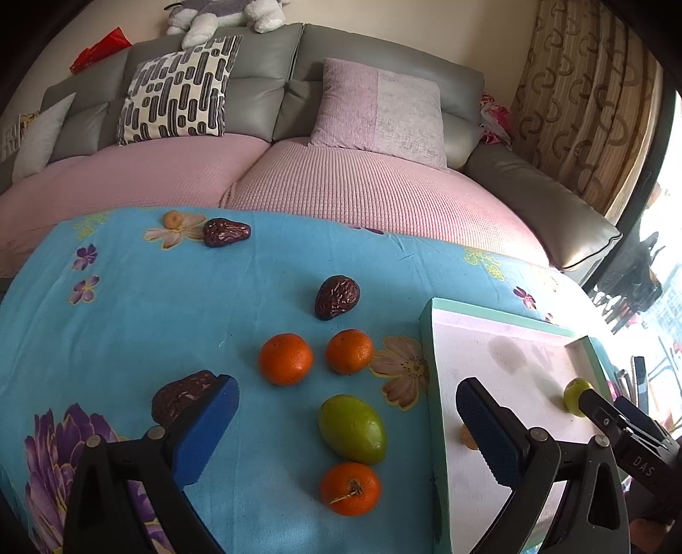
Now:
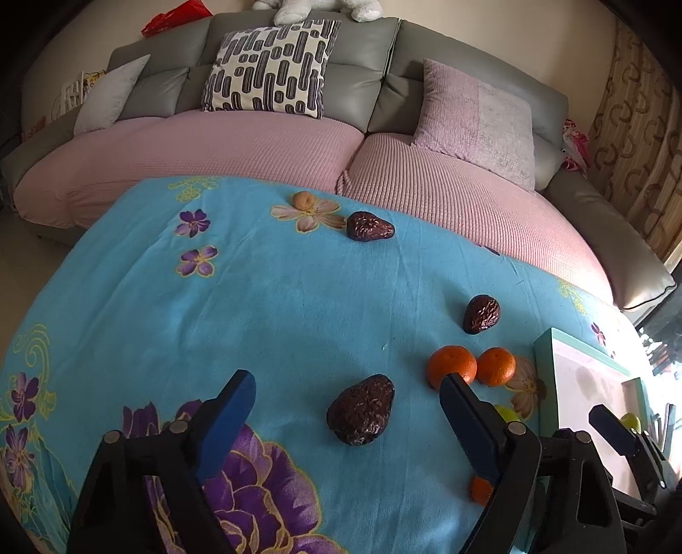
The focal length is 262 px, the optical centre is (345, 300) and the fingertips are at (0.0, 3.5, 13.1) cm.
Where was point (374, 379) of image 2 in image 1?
[195, 375]
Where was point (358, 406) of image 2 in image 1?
[168, 399]
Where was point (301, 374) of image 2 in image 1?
[146, 375]
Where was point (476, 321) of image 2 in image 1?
[325, 304]
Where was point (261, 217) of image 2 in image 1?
[135, 242]
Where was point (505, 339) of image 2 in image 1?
[377, 320]
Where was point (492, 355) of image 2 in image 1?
[338, 339]
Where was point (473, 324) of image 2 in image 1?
[322, 309]
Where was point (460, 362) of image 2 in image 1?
[286, 350]
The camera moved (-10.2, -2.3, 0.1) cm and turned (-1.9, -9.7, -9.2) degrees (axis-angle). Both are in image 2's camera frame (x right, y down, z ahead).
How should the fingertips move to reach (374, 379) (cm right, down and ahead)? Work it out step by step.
Same point in image 1: (195, 375)
Lens distortion: too large to triangulate
Estimated depth ≈ 16.9 cm
Right of the camera ≈ 2.0 cm
Down from the camera ≈ 5.3 cm
Offset = (right, down, depth) - fingertips = (2.0, 5.3, 16.9) - (0.0, 3.5, 13.1) = (2.0, 1.8, 3.8) cm
Between the fingers? no
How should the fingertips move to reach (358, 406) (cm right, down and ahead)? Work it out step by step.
Same point in image 1: (168, 399)
Lens distortion: too large to triangulate
Estimated depth ≈ 14.4 cm
Right of the camera ≈ 0.7 cm
Down from the camera ≈ 6.2 cm
Offset = (right, down, depth) - fingertips = (0.7, 6.2, 14.4) - (0.0, 3.5, 13.1) = (0.7, 2.7, 1.3) cm
Between the fingers? no
